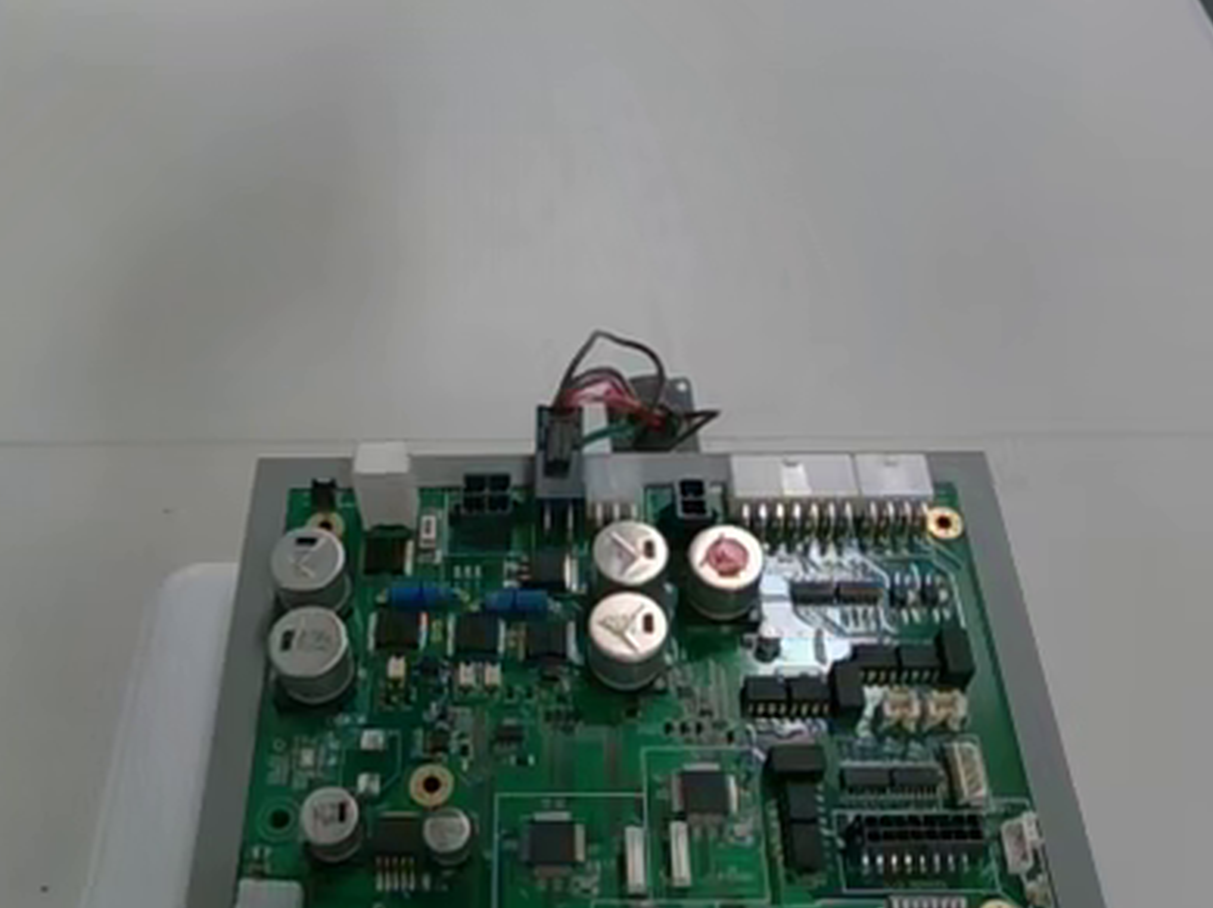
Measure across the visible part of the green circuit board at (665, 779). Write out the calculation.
Physical size ≈ 17.0 cm
Opposite edges: (252, 782), (1023, 778)
Size in pixels = √((1023 − 252)² + (782 − 778)²) = 771 px
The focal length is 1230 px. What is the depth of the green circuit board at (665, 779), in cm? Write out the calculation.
Distance from the camera = focal length × physical size / size in pixels = 1230 × 17.0 / 771 = 27.1 cm
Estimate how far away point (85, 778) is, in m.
0.420
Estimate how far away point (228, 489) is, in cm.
49.5
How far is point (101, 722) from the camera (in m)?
0.432
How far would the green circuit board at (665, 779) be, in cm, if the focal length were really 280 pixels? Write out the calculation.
Distance from the camera = focal length × physical size / size in pixels = 280 × 17.0 / 771 = 6.2 cm
